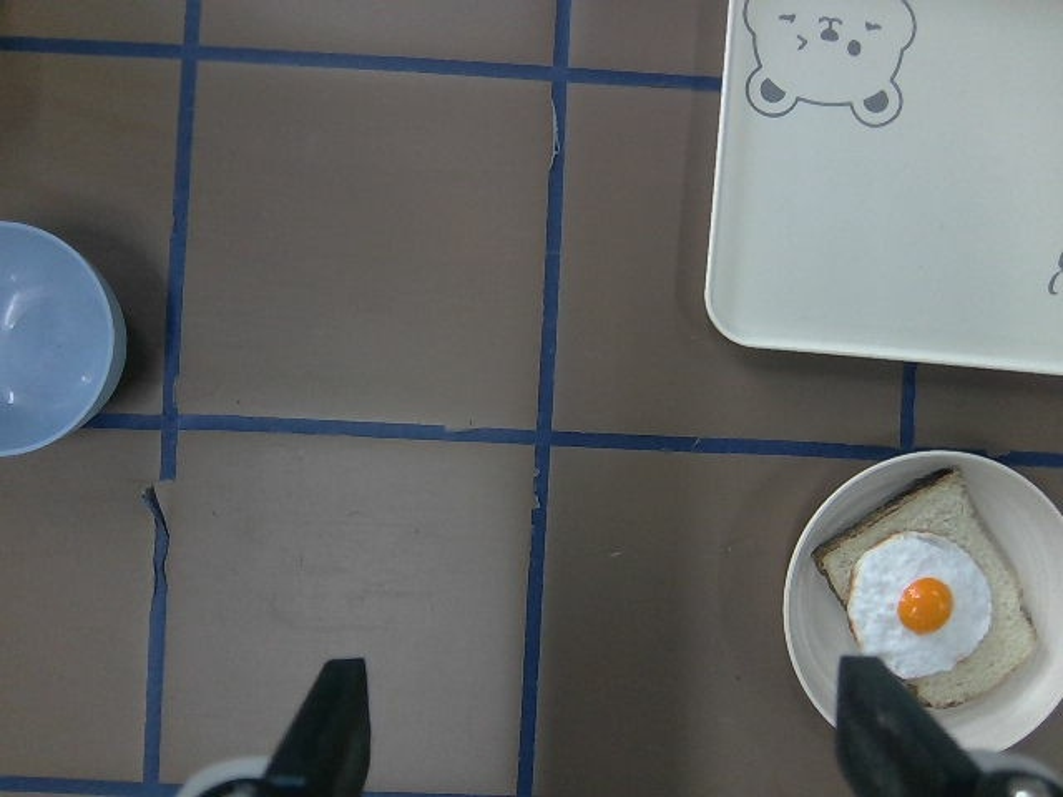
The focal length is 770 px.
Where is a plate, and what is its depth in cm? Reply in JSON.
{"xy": [1023, 522], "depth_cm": 49.5}
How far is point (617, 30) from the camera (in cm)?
50.4
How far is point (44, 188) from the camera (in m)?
0.491
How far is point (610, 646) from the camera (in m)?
0.501
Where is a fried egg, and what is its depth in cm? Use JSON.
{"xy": [920, 598], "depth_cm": 47.4}
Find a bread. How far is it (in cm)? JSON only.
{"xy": [935, 505], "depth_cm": 48.8}
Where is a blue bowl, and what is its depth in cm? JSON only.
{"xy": [60, 314], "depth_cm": 48.2}
